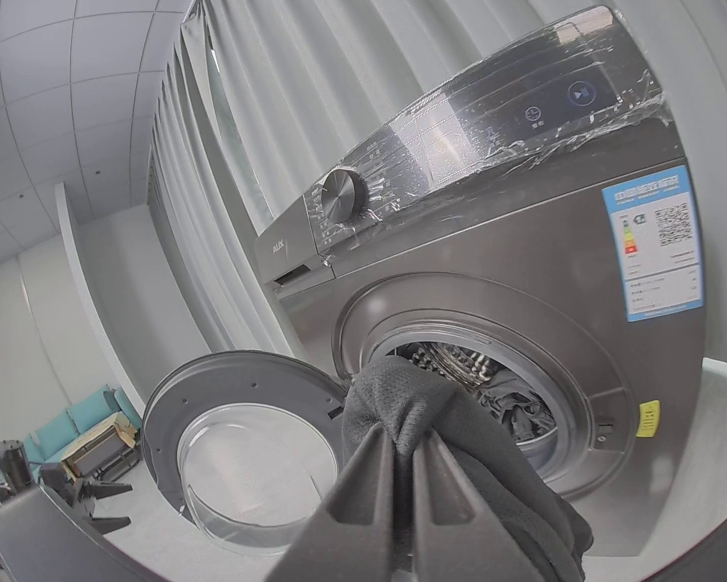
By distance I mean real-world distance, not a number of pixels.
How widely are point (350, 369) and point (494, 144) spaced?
42.3 cm

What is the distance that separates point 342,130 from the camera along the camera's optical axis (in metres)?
0.888

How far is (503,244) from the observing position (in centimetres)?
20.0

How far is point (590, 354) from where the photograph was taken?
0.184m

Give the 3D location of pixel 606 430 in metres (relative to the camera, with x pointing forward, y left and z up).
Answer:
(0.194, -0.263, -0.159)

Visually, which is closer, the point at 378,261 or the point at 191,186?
the point at 378,261

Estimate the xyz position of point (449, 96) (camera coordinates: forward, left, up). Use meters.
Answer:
(0.178, -0.067, 0.163)

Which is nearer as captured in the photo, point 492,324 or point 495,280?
point 495,280

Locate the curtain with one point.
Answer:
(367,30)

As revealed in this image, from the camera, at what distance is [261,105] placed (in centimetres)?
107.1

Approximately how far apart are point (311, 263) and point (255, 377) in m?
0.219

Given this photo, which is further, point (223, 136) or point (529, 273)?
point (223, 136)

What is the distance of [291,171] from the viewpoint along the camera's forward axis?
1.125 m

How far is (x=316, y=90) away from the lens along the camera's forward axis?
0.930m

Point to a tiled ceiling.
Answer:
[64, 20]

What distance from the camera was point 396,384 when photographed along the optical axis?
92 mm

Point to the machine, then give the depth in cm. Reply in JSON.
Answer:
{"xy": [518, 252], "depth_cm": 19.4}

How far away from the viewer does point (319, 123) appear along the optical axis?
96.4cm

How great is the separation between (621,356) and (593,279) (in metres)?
0.083

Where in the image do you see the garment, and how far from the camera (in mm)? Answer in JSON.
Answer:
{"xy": [406, 397], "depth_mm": 86}

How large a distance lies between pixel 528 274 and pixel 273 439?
472 millimetres
